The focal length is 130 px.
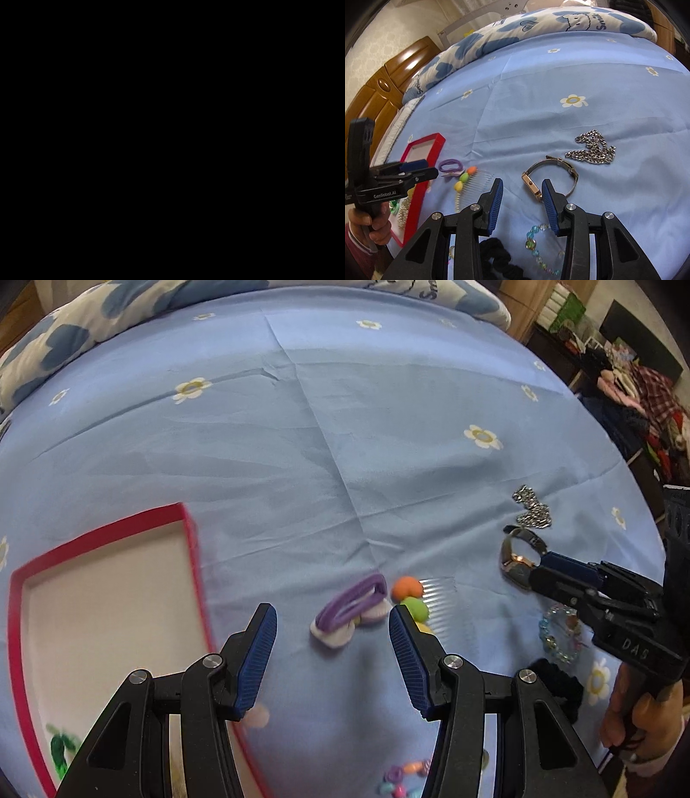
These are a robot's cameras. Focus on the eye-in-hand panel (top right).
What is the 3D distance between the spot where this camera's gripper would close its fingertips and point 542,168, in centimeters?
5.1

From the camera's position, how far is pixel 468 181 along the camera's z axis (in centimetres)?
19.3

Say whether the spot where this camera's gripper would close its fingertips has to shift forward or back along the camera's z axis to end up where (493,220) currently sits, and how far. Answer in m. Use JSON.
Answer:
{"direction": "back", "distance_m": 0.053}

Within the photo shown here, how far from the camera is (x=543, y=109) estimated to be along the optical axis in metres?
0.225

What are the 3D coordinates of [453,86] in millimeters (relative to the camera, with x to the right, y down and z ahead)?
(-307, -279, 506)

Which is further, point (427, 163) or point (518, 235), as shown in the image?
point (427, 163)

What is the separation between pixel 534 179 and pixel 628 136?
0.150m

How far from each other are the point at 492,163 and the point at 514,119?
88 millimetres

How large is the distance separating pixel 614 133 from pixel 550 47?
44.9cm

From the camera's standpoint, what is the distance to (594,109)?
0.189 meters

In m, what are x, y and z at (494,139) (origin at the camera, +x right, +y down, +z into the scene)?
(-0.045, -0.015, 0.227)

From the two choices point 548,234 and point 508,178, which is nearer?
point 548,234

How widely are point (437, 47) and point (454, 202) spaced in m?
1.904

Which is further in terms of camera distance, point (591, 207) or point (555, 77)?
point (555, 77)

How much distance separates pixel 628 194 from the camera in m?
0.108

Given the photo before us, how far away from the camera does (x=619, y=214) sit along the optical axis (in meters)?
0.101

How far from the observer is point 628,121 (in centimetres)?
15.4

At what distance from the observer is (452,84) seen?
1.779 feet

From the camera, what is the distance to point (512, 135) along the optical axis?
21.8cm

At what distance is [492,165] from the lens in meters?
0.200

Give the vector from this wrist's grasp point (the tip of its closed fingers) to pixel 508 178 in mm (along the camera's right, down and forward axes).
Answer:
(-18, 6, 50)

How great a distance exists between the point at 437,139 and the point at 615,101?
38.0 centimetres

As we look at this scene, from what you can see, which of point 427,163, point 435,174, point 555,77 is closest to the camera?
point 435,174

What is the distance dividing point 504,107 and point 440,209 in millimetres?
234

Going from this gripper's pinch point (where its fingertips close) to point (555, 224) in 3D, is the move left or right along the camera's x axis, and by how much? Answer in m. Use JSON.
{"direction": "right", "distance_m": 0.021}

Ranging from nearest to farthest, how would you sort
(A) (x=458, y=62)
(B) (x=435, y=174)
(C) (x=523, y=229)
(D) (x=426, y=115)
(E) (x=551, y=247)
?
(E) (x=551, y=247)
(C) (x=523, y=229)
(B) (x=435, y=174)
(D) (x=426, y=115)
(A) (x=458, y=62)

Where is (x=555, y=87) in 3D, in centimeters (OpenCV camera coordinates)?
(7.4, -12.5, 24.9)
